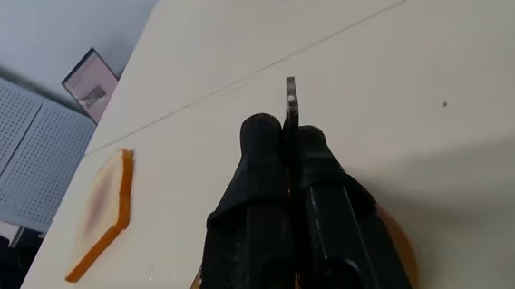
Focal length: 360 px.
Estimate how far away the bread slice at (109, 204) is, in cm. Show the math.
Actual size ≈ 13.9 cm
Opposite edges: (85, 272), (130, 151)
Size in the image = √((130 − 85)² + (272 − 151)²) = 129 px
Distance = focal length × actual size ÷ size in the image = 360 × 13.9 ÷ 129 = 38.8 cm
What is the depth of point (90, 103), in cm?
119.3
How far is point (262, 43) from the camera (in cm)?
31.0
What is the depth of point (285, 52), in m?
0.272
